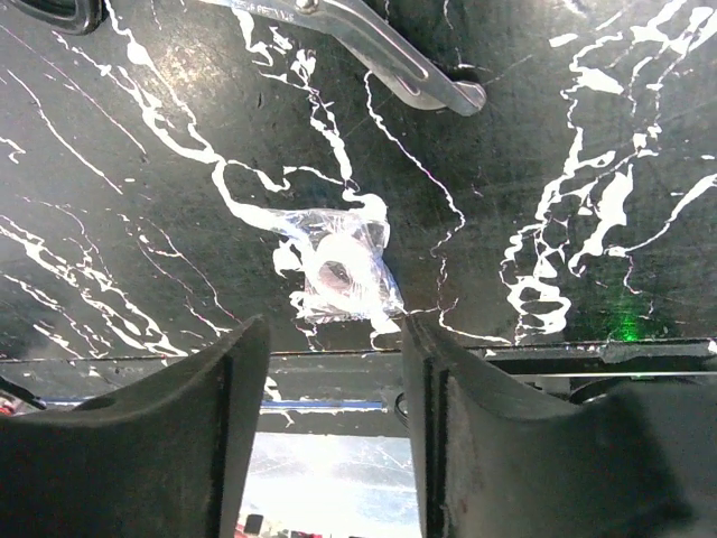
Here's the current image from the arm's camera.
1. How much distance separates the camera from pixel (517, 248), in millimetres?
I'd say 173 millimetres.
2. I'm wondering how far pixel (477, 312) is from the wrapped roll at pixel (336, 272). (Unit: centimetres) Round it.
It's about 7 centimetres.
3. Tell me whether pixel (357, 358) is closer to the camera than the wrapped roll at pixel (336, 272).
No.
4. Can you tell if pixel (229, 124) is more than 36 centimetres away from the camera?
No.
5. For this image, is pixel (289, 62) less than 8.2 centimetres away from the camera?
No.
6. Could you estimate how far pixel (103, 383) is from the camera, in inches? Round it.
It's 14 inches away.
